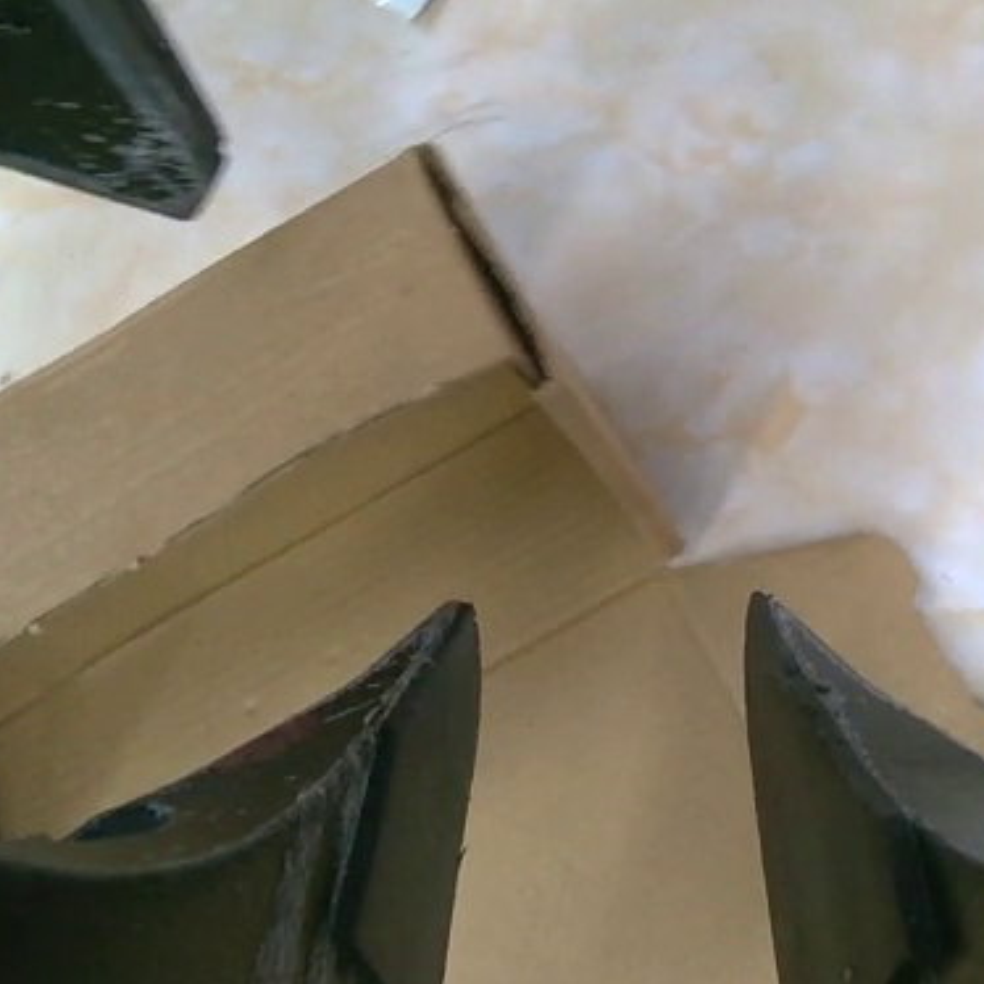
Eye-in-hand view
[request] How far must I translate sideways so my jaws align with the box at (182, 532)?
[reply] Measured sideways from the fingers, the position of the box is 6.3 centimetres to the left.
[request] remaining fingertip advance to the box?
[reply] The axial distance from the jaws to the box is 1.1 centimetres.
